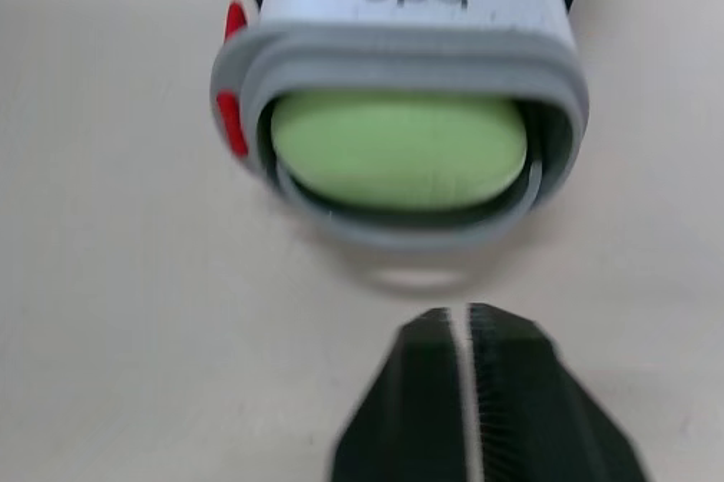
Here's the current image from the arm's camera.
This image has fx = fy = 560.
Prompt: Width of the green soap please. Answer in metres. No need to be exact.
Response: Roughly 0.02 meters.

Prompt: How far is the green soap from me, looking through this camera? Answer in metres. No need to be exact.
Response: Roughly 0.10 meters.

Prompt: Need to know how long the green soap is before moving on. Answer in metres. No need to be exact.
Response: Roughly 0.05 meters.

